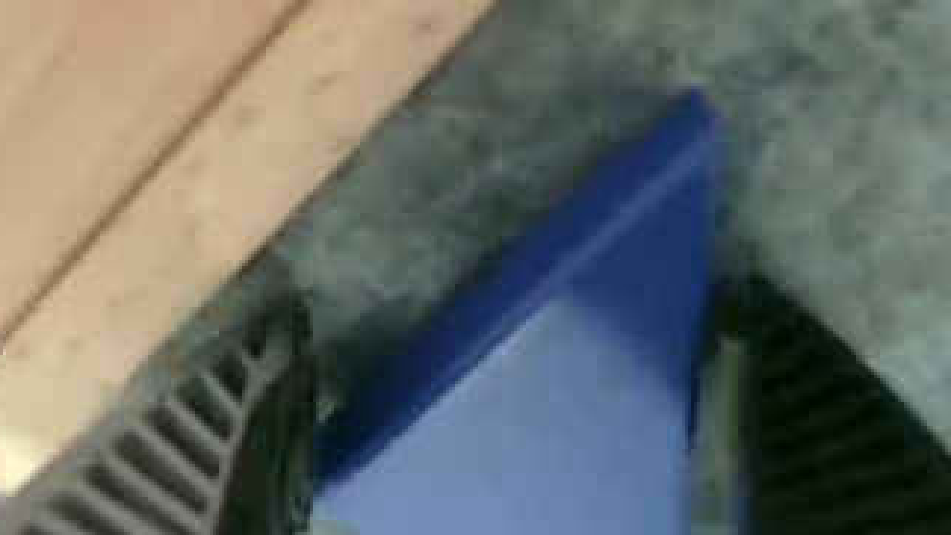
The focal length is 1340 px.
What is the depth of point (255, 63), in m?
0.092
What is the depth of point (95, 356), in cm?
10.4
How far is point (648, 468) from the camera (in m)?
0.117
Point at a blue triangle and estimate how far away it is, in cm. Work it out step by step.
Pixel: (518, 447)
Endpoints: (386, 367), (694, 394)
Size in the image = √((694 - 386)² + (394 - 367)²) = 309 px
Physical size ≈ 2.6 cm
Depth = focal length · physical size / size in the image = 1340 · 2.6 / 309 = 11.3 cm
